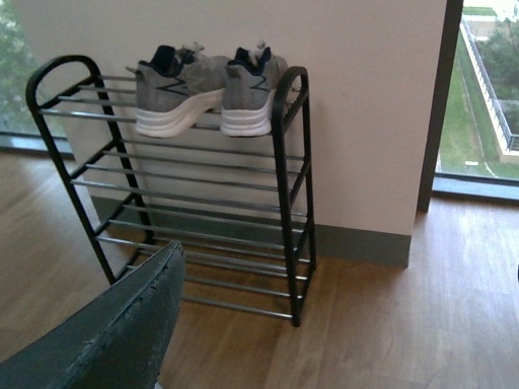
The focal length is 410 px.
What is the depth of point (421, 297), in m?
0.912
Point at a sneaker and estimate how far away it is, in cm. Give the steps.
Pixel: (254, 70)
Edges: (227, 83), (273, 96)
Span in pixels = √((273 - 227)² + (96 - 83)²) = 48 px
Physical span ≈ 6.6 cm
Distance = focal length × physical span / span in pixels = 410 × 6.6 / 48 = 56.4 cm
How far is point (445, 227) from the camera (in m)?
1.105
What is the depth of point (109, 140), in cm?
91.0
